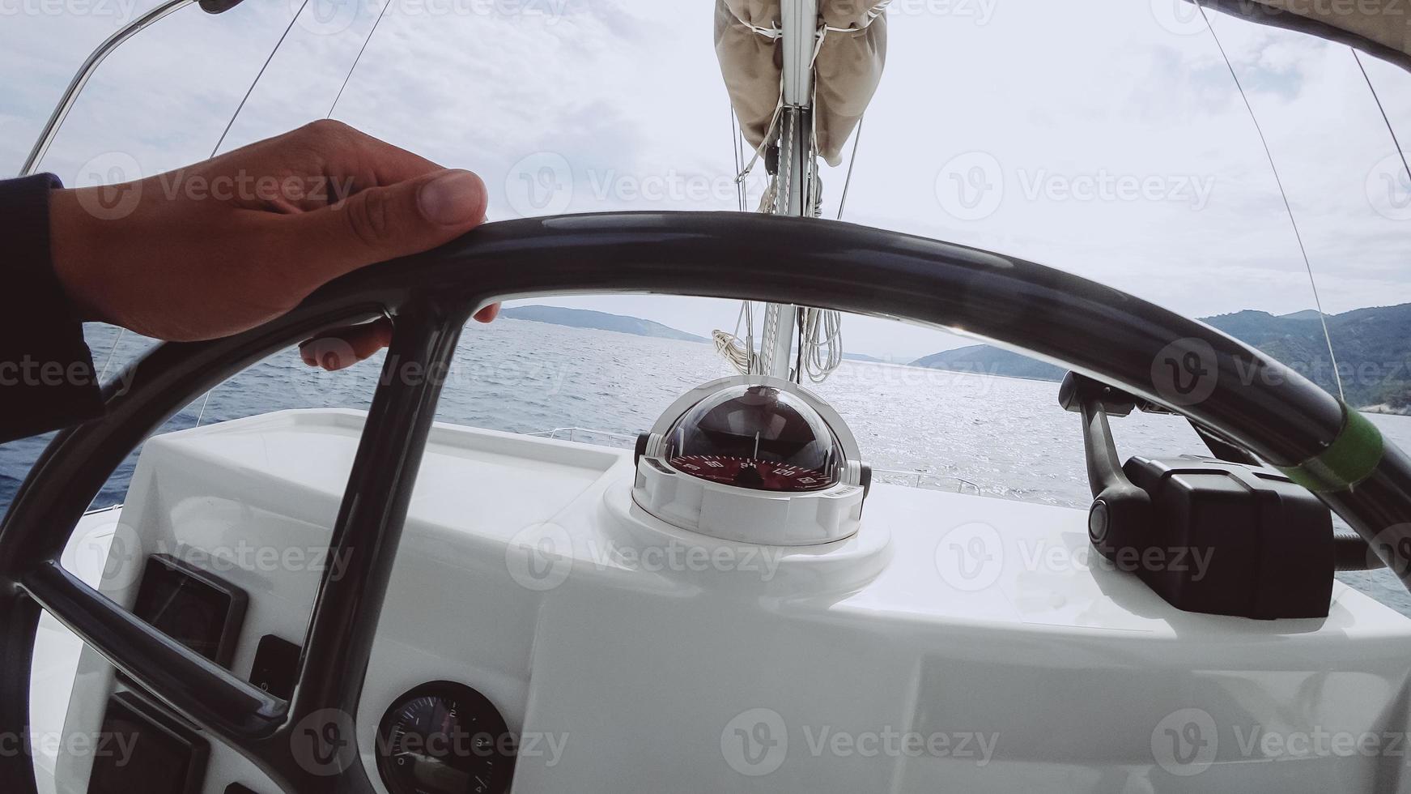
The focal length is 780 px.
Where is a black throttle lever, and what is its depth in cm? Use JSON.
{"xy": [1107, 465], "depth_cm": 54.6}
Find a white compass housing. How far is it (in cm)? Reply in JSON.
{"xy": [754, 463], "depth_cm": 54.2}
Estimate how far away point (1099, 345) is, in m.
0.222
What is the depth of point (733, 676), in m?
0.398
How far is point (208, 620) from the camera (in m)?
0.491
